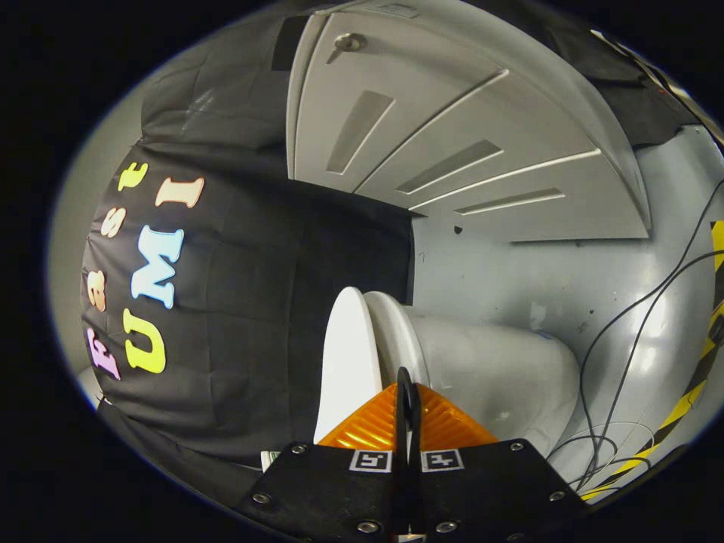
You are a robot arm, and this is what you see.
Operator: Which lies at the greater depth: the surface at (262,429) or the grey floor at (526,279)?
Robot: the surface at (262,429)
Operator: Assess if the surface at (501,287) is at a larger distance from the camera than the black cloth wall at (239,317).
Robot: no
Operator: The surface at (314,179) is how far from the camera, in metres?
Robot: 0.399 metres
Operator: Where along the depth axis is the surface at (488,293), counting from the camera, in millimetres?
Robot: 619 millimetres
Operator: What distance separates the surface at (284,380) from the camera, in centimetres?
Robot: 94.5 centimetres
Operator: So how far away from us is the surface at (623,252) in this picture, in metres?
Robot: 0.249 metres
